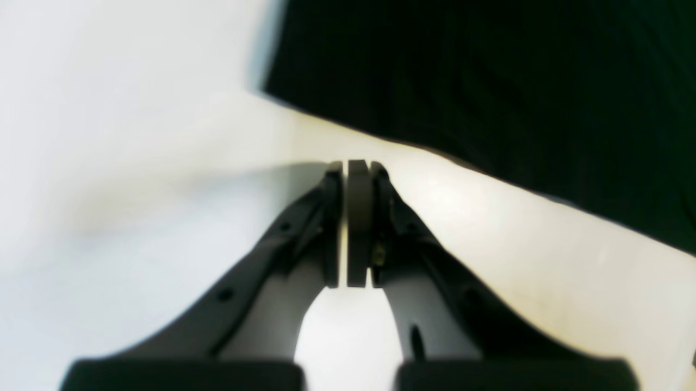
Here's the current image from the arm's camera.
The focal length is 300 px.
Which is farther away in this picture, the T-shirt @ (489, 81) or point (255, 258)?
Of the T-shirt @ (489, 81) and point (255, 258), the more distant from the viewpoint is the T-shirt @ (489, 81).
Looking at this photo, what's the depth of point (689, 291), in centimetres?
Looking through the camera, point (689, 291) is about 21.7 cm away.
In this picture, how far from the camera is point (306, 132), in centimetres?
The depth of point (306, 132) is 11.5 cm.
How far from the T-shirt @ (489, 81) is point (446, 328), in centimetres?
A straight line from point (446, 328) to the T-shirt @ (489, 81) would be 12.8 cm long.
Is point (214, 219) at less than 20 cm from the camera?
yes
